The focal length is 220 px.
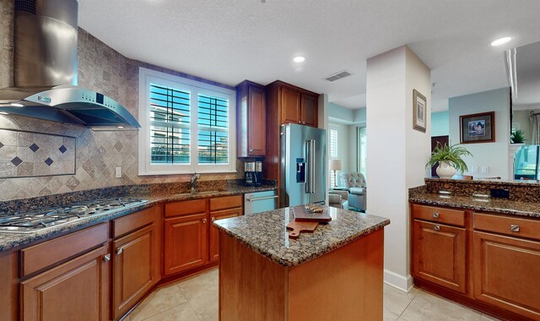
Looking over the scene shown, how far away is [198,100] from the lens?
123 inches

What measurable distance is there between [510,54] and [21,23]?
15.0ft

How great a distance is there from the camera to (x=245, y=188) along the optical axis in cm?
304

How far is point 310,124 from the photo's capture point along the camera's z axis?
381 cm

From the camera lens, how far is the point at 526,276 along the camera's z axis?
164 cm

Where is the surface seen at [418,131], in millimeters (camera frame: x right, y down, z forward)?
(1654, -325, 2430)

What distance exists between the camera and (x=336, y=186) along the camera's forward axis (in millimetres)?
6141

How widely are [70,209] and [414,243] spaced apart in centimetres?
305

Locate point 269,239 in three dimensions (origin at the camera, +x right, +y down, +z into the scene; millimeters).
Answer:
(-2, 376, 1036)

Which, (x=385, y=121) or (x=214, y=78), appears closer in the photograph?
(x=385, y=121)

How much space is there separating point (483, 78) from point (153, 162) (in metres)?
4.74

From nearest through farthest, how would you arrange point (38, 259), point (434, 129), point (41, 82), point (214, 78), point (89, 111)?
point (38, 259) → point (41, 82) → point (89, 111) → point (214, 78) → point (434, 129)

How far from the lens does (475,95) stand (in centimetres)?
382

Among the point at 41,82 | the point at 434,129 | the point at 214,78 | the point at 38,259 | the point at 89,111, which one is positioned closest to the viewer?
the point at 38,259

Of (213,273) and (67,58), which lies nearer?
(67,58)

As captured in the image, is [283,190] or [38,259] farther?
[283,190]

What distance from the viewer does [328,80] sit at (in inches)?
128

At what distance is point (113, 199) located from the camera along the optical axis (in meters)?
2.04

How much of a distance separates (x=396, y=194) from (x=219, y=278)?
75.5 inches

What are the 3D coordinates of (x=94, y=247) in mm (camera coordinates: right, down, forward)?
(-1197, 588, 1479)

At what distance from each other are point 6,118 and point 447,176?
4.04 metres

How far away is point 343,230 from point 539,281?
1717mm

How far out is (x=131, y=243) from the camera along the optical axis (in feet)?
5.96
